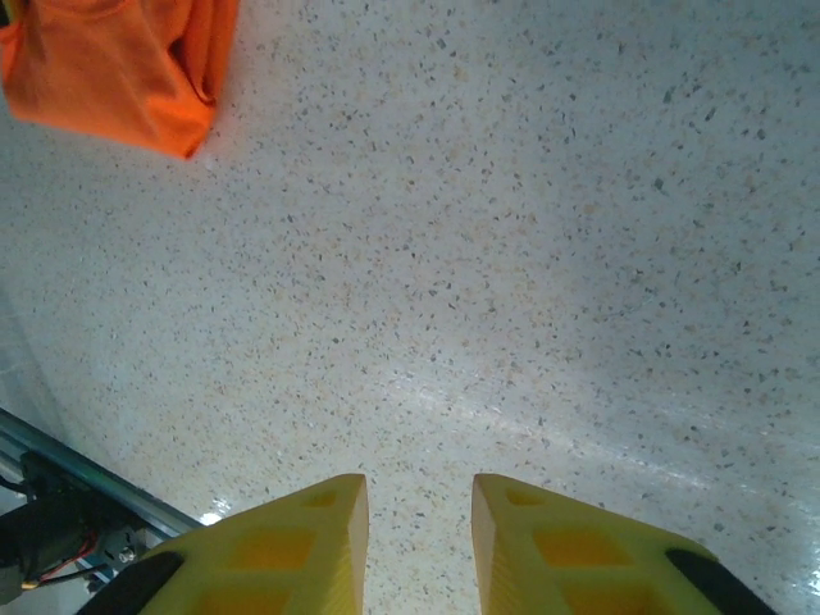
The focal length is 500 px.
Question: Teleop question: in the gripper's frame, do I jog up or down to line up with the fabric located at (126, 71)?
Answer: You'd move up.

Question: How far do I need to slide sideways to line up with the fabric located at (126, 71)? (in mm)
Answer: It comes to 165 mm left.

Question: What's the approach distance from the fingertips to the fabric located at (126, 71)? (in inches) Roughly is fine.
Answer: 10 in forward.

